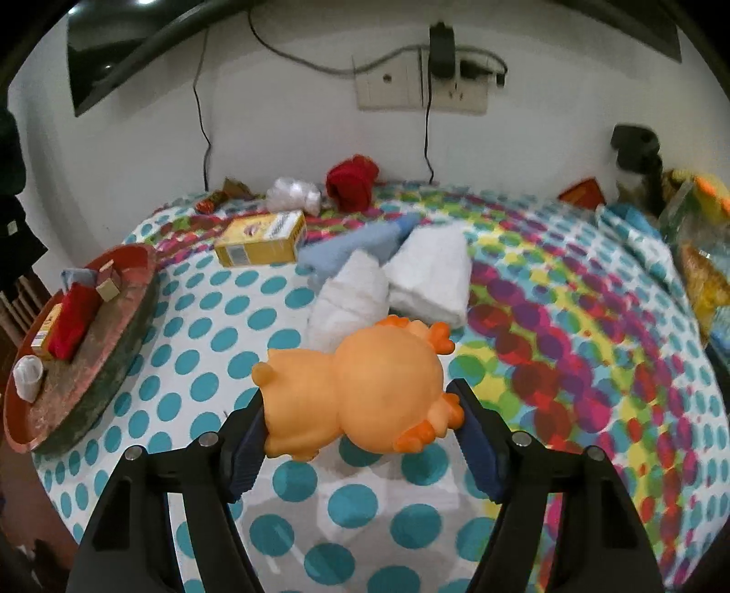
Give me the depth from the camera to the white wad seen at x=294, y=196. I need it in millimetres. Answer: About 310 millimetres
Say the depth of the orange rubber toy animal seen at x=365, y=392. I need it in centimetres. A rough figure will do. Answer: About 9 centimetres
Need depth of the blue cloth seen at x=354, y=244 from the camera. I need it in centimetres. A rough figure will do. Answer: About 19 centimetres
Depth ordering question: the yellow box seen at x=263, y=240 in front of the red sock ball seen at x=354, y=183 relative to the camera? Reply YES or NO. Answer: YES
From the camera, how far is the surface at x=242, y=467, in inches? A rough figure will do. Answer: About 3 inches
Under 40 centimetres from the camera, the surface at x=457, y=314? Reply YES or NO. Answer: YES
